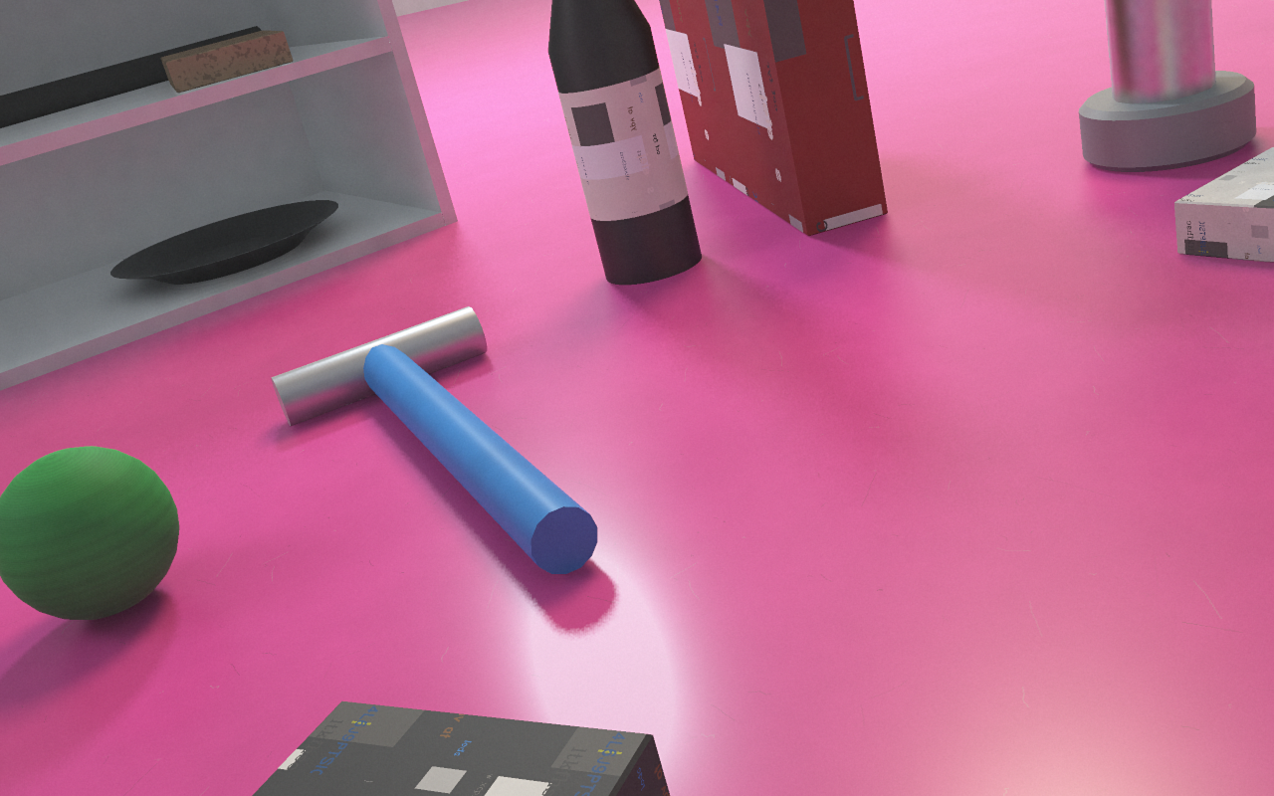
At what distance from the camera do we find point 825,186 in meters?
0.72

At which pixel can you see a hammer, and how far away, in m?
(449, 431), 0.507 m

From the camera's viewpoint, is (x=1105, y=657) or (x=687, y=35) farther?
(x=687, y=35)

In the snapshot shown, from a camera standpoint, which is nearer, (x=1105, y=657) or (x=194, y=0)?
(x=1105, y=657)

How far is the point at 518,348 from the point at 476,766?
445 millimetres

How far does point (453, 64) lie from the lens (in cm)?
229.1

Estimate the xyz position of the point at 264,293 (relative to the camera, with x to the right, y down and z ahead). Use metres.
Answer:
(-0.282, -0.080, 0.926)

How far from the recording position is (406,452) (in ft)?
1.85

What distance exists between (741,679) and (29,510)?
270 millimetres

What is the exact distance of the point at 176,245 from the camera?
1.05 meters

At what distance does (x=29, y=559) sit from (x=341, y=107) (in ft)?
2.37

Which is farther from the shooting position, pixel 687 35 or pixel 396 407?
pixel 687 35

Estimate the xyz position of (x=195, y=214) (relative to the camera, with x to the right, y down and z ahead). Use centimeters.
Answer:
(-42.1, -17.5, 116.5)

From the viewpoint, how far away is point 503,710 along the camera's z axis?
14.12 inches

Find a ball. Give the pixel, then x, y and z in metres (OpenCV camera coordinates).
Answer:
(86, 532), at (-0.199, 0.049, 0.442)

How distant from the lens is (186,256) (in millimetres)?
1042

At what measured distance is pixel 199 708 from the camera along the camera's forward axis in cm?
39.9

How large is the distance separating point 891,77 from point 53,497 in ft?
2.91

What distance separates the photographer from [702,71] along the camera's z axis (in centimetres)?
87.4
